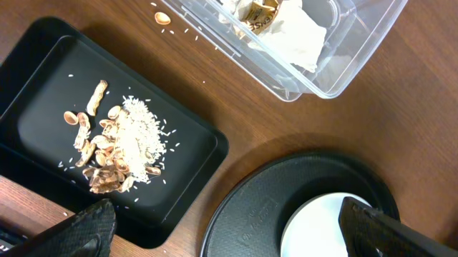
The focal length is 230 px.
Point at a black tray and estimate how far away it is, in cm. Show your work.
Position in the image: (54, 53)
Edge pixels: (50, 199), (139, 75)
Size in pixels = sqrt((139 - 50)^2 + (199 - 75)^2) = 153 px
Real size ≈ 18.8 cm
Depth = focal length * real size / size in pixels = 230 * 18.8 / 153 = 28.3 cm
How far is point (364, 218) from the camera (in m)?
0.079
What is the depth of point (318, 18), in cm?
36.0
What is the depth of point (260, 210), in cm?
37.4
